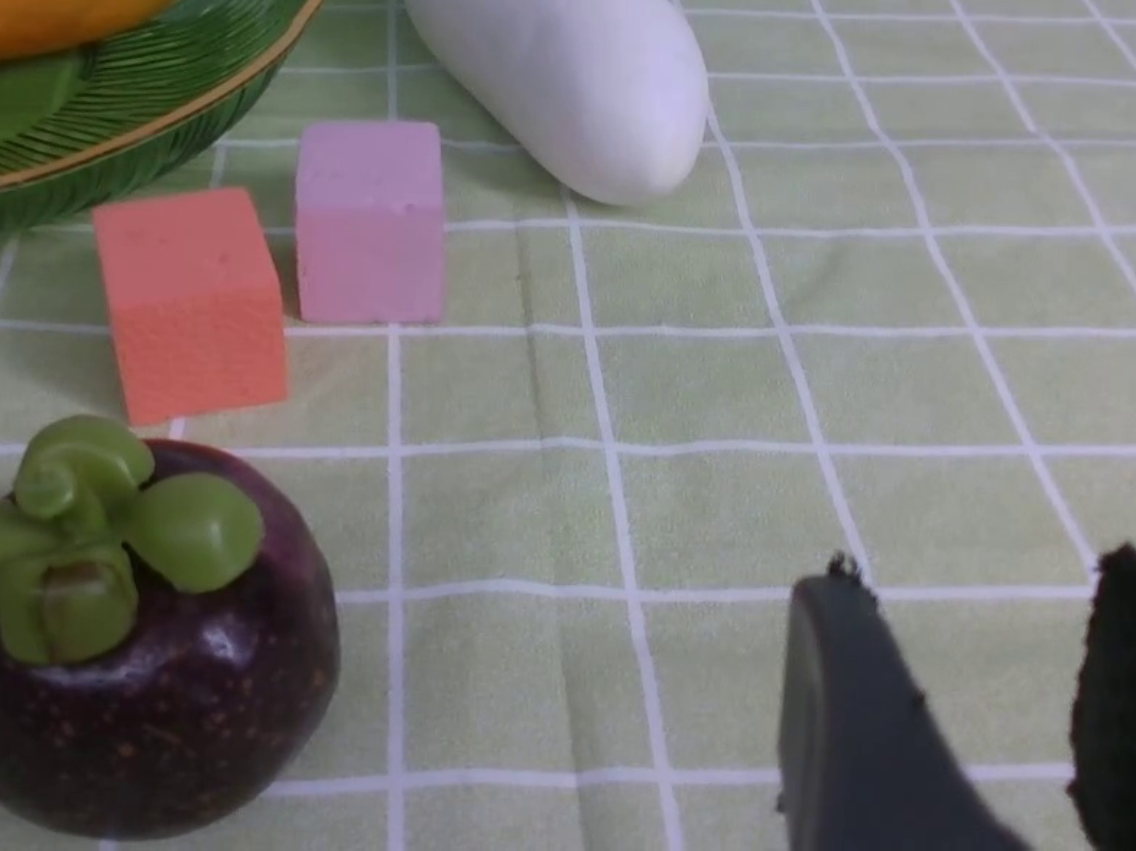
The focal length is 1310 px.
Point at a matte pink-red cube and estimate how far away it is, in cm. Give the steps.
Location: (366, 181)
Endpoints: (370, 122), (370, 322)
Apparent span = 322 - 122 = 200 px
True span ≈ 4.7 cm
Distance = focal length × true span / apparent span = 1310 × 4.7 / 200 = 30.8 cm
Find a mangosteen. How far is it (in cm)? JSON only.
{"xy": [129, 581], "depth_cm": 19.0}
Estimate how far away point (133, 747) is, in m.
0.19
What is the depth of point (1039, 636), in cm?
25.9
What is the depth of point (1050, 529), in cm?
27.9
